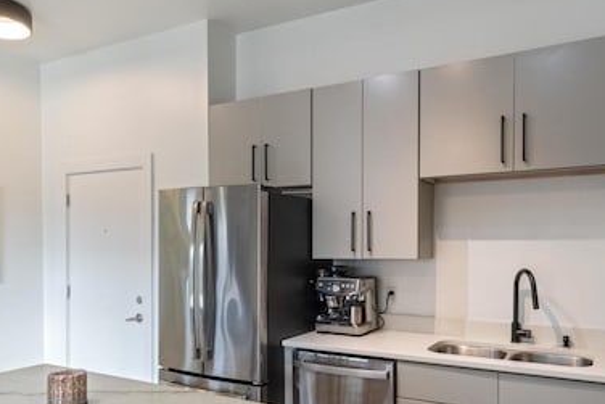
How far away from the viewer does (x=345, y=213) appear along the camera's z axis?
9.47 ft

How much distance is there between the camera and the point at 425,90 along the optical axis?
2671 millimetres

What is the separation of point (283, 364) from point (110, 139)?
7.62 feet

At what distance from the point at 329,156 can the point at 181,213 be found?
932mm

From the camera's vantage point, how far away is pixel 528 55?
95.0 inches

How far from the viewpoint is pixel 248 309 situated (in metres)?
2.69

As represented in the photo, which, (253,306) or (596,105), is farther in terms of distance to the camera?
(253,306)

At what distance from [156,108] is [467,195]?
228 centimetres

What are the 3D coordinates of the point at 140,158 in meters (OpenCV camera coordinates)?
(-1.19, -0.31, 3.79)

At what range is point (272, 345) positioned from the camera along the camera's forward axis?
2688 mm

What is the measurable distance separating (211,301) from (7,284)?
2.27m

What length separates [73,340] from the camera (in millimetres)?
4074

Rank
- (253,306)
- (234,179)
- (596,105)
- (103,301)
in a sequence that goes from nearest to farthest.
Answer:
(596,105)
(253,306)
(234,179)
(103,301)

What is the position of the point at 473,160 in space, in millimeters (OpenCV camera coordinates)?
(864, -204, 2520)

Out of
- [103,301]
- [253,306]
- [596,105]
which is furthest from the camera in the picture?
[103,301]

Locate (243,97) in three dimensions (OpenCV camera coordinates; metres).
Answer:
(-0.42, -0.74, 3.73)

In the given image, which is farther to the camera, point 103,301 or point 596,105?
point 103,301

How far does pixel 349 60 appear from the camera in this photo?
130 inches

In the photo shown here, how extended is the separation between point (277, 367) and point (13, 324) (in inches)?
102

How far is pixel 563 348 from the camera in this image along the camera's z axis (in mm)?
2440

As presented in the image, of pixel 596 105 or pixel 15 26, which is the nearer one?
pixel 596 105

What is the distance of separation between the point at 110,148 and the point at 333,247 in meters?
2.09

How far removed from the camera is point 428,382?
230 centimetres
